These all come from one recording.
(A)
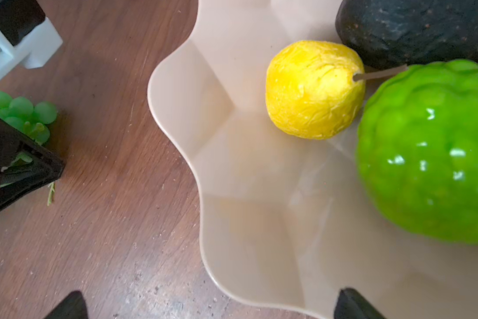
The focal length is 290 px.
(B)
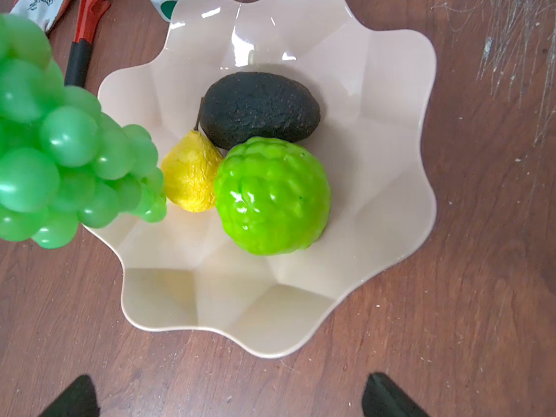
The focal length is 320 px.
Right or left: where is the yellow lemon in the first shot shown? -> Right.
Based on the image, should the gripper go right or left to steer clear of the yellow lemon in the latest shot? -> Right.
